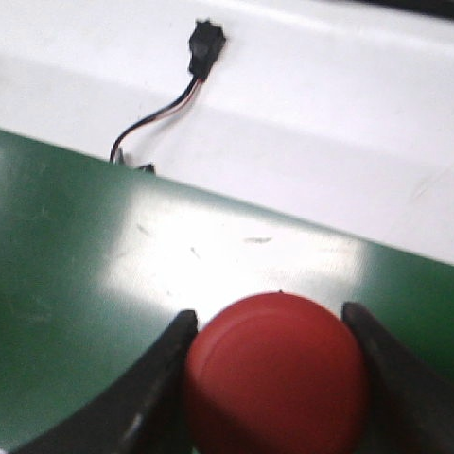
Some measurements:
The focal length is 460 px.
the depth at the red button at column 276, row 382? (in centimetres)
About 8.3 cm from the camera.
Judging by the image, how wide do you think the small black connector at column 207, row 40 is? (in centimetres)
About 2.1 cm, judging by the image.
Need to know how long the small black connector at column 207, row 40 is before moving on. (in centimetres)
3.8 cm, roughly.
